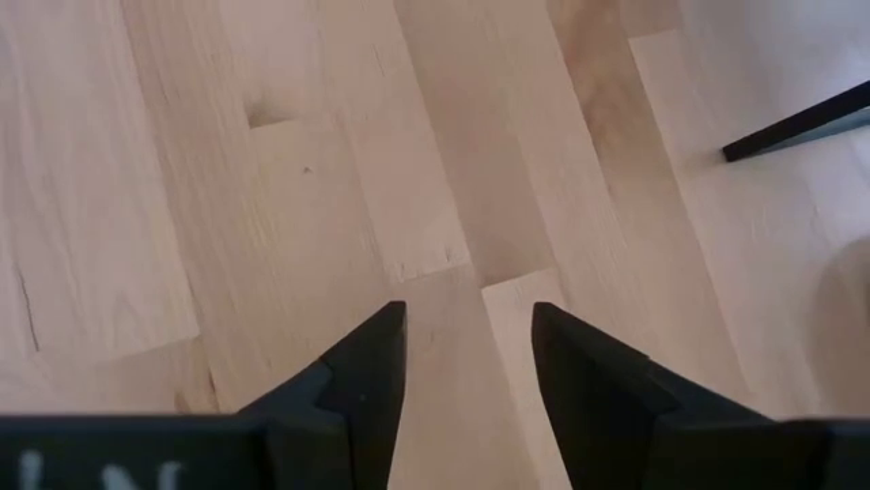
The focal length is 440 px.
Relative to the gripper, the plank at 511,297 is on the right.
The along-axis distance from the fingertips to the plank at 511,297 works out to 12 cm.
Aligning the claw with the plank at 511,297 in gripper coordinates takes 3 cm to the right and 6 cm down.
